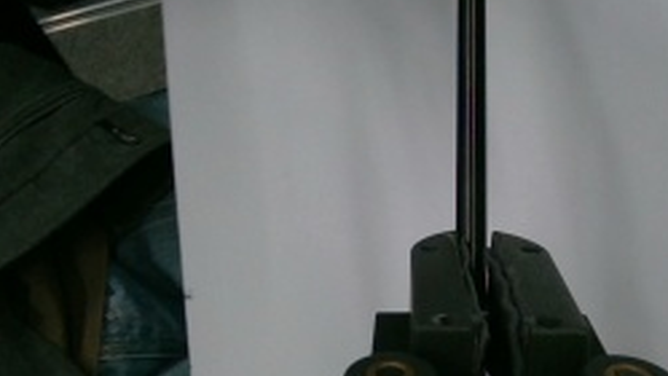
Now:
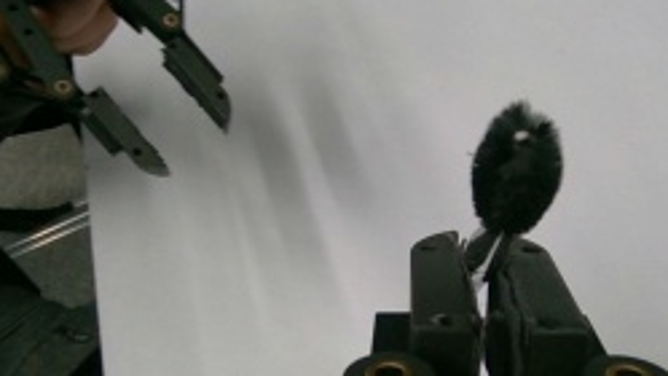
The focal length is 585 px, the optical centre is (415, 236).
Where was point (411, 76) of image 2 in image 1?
out of view
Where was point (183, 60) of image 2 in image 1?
out of view
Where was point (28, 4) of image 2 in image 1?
out of view
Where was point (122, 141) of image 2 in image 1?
out of view
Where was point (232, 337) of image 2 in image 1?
[341, 177]
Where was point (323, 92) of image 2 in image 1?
out of view
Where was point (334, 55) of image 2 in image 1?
out of view
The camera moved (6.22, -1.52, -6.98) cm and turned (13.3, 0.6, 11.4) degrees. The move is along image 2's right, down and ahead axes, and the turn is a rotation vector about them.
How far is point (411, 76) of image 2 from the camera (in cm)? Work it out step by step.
Same point in image 1: out of view, so can't triangulate
Estimated depth ≈ 36.4 cm
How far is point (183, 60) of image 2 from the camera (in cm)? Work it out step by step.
Same point in image 1: out of view, so can't triangulate
Estimated depth ≈ 24.5 cm
